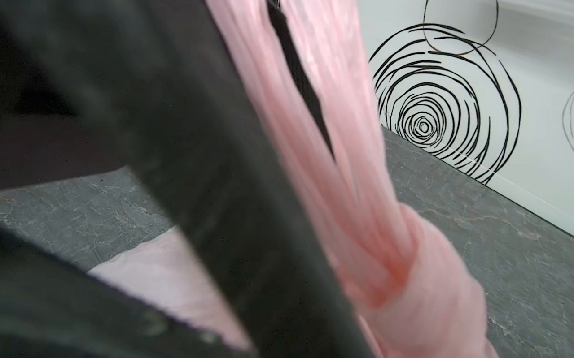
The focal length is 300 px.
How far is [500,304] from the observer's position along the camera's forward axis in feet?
1.115

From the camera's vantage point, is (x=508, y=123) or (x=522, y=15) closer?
(x=522, y=15)

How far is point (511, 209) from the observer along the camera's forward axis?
1.483 ft

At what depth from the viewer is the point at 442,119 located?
54.4 cm

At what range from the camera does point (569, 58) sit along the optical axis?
0.383m

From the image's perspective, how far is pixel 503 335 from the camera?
0.315 metres

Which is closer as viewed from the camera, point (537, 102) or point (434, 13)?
point (537, 102)

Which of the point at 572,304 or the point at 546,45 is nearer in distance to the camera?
the point at 572,304

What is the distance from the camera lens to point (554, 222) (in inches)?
18.25

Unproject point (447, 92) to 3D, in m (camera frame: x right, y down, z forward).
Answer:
(0.295, -0.148, 0.520)

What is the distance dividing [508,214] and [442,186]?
0.102 metres

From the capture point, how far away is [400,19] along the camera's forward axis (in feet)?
1.749

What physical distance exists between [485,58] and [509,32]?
46mm

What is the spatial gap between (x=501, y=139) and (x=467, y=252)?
22.1cm

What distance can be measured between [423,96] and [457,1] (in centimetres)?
15.7

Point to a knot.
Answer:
(415, 278)

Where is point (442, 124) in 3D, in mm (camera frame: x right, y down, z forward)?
(298, -98, 548)

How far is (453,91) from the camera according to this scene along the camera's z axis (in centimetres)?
51.1
